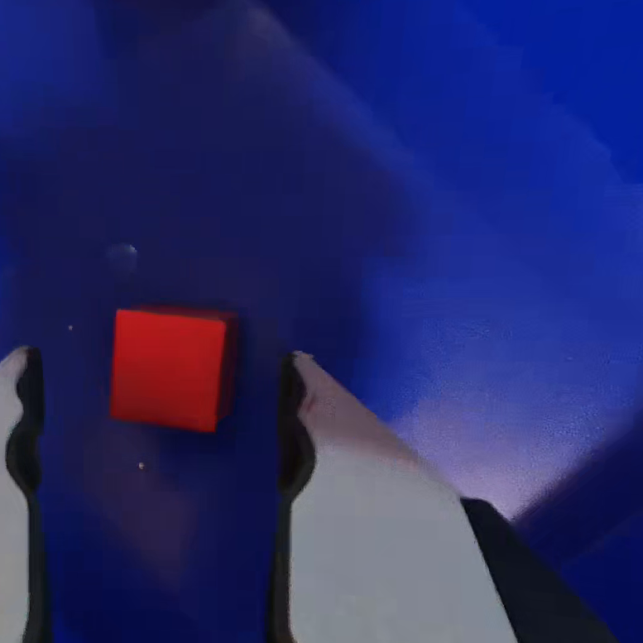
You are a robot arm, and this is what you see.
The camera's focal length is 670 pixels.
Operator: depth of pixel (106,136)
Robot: About 16.7 centimeters from the camera.
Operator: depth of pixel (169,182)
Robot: About 16.8 centimeters from the camera.
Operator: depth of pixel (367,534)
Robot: About 8.7 centimeters from the camera.
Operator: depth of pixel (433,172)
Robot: About 16.9 centimeters from the camera.
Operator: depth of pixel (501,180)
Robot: About 16.9 centimeters from the camera.
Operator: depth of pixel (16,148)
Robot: About 16.7 centimeters from the camera.
